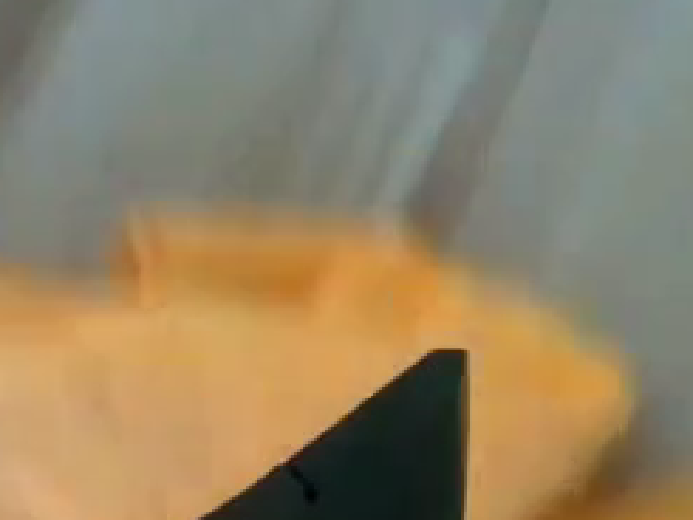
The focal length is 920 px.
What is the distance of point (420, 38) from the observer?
0.22 metres

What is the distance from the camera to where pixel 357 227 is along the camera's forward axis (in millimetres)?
223

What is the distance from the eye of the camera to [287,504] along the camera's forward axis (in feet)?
0.23

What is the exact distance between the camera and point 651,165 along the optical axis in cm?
22.5

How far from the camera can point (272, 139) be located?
0.732 feet

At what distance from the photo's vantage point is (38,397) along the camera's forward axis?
17.0cm

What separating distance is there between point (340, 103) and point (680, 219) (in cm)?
9.0

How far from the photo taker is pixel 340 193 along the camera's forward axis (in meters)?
0.22

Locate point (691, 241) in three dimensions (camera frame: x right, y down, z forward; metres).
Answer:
(0.089, -0.005, 0.225)

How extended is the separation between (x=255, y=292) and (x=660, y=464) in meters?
0.11

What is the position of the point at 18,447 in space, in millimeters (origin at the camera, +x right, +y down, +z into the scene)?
(-55, 33, 174)

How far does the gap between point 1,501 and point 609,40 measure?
167mm

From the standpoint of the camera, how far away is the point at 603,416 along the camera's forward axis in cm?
16.3

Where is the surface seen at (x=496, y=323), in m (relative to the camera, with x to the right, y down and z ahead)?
(0.031, 0.013, 0.185)

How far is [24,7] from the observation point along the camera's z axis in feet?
0.73

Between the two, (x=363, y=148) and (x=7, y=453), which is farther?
(x=363, y=148)

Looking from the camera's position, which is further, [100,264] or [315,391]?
[100,264]

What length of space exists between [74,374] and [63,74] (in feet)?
0.27

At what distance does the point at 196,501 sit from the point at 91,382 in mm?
27

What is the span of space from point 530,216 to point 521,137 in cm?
2.0

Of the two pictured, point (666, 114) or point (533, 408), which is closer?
point (533, 408)
